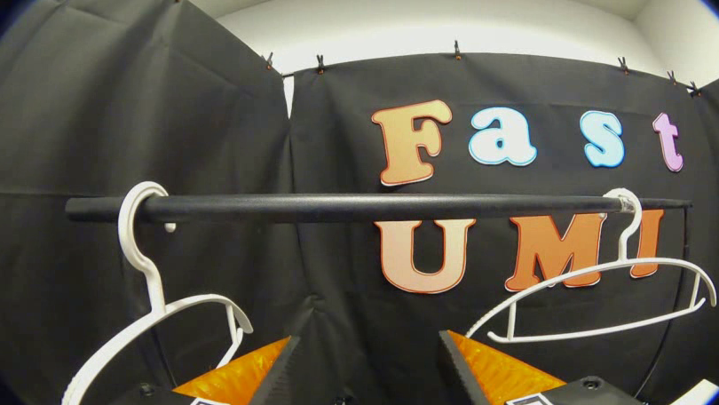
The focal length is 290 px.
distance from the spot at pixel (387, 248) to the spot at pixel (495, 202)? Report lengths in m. Around 0.716 m.
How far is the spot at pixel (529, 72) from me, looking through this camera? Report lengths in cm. Around 79.2 cm.
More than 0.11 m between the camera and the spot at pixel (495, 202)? Yes.
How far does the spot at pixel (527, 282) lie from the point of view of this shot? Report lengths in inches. Around 27.6 in.
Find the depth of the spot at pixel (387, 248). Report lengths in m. Around 0.873 m.
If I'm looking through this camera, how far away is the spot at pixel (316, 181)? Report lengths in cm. Around 102.2 cm.
